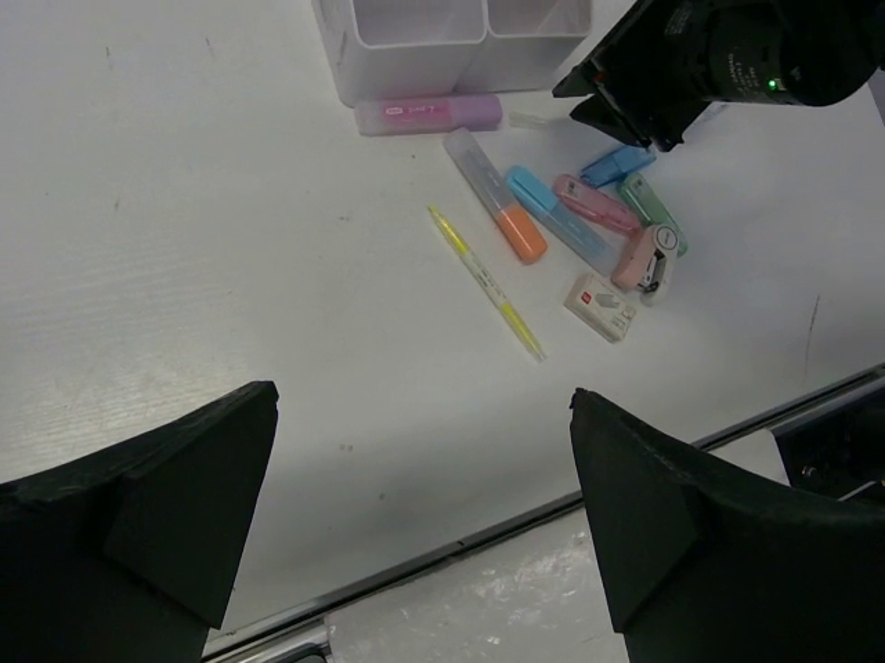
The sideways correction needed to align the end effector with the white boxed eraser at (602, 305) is 131 mm right.
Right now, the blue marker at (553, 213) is 321 mm from the gripper tips.
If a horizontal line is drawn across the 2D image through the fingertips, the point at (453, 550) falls below it.
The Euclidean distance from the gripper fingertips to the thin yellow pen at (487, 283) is 270 mm.
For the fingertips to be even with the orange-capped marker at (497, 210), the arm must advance 259 mm.
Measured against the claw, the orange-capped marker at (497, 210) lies right.
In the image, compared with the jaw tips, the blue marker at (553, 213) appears higher.
